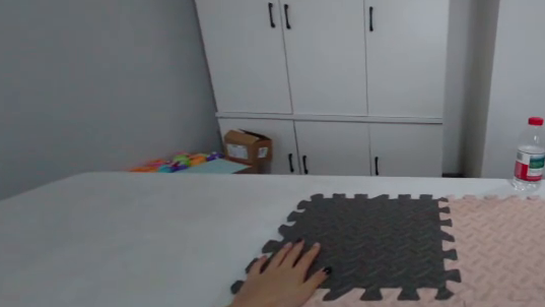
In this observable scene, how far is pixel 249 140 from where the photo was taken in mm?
1693

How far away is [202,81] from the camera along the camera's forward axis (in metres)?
1.812

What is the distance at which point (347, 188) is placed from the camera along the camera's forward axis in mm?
777

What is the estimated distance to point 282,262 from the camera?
537 millimetres

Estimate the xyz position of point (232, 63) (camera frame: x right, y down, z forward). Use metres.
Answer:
(-0.185, -0.564, 1.706)

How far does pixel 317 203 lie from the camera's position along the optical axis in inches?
28.91

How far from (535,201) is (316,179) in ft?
1.750

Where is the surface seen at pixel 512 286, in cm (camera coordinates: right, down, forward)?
(30.4, 25.1, 37.8)

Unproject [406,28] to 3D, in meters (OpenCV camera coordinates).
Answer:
(0.495, -0.687, 1.185)

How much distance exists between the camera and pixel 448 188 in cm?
68.0

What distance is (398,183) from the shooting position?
76.6 cm

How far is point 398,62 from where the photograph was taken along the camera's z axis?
1.298m

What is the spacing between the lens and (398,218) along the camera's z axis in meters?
0.606
